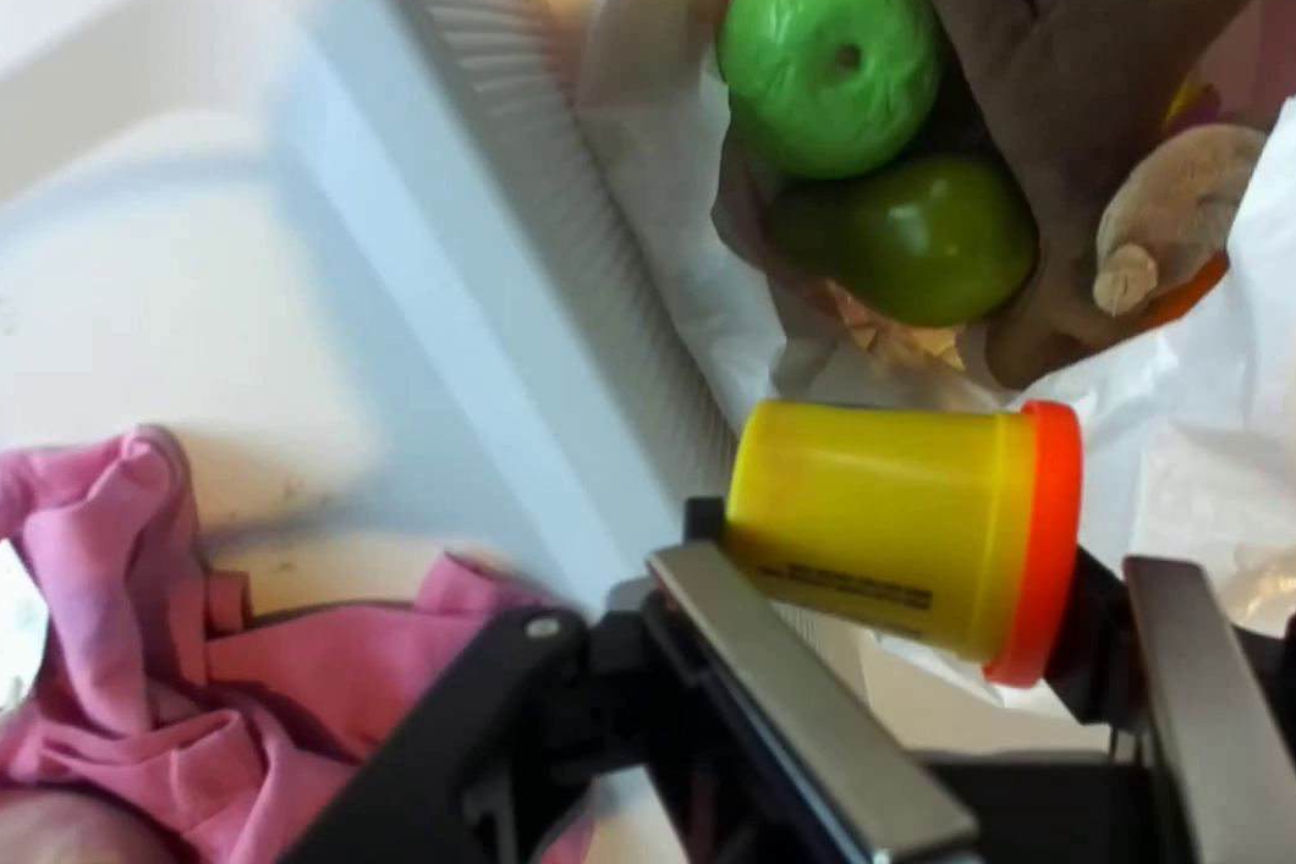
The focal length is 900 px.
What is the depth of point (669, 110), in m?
0.295
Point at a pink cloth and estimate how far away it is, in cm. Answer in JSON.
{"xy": [270, 682], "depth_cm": 24.4}
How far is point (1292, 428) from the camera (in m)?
0.243
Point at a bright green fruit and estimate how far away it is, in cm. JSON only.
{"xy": [832, 77], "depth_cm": 29.1}
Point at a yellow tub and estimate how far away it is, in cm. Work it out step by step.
Pixel: (869, 508)
Opposite edges: (727, 523), (1077, 547)
Apparent size = √((1077 - 727)² + (547 - 523)²) = 351 px
True size ≈ 5.2 cm
Depth = focal length × true size / apparent size = 900 × 5.2 / 351 = 13.3 cm
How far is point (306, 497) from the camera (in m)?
0.242
